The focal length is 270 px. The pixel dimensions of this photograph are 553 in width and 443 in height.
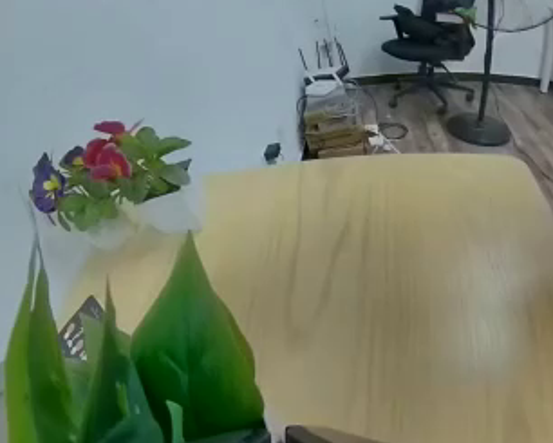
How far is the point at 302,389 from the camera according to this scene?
7.00 inches

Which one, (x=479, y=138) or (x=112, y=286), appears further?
(x=479, y=138)

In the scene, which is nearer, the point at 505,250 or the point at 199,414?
the point at 199,414

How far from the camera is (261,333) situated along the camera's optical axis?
222 mm

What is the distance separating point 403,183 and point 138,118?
488mm

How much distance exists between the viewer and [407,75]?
210.7 cm

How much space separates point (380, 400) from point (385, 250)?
0.14m

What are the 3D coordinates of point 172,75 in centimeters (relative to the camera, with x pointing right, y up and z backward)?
(-23.5, 35.1, -61.4)

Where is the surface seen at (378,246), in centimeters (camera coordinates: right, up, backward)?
(9.8, -2.2, -25.5)

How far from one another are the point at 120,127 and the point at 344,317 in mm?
302

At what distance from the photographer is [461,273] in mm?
210

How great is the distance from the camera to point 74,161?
29.5 cm

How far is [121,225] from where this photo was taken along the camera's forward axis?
1.120 ft

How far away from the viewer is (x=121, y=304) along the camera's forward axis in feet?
0.95

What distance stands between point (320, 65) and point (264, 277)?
6.106 feet

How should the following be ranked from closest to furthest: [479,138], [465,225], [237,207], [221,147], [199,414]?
1. [199,414]
2. [465,225]
3. [237,207]
4. [221,147]
5. [479,138]

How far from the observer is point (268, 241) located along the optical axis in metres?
0.30
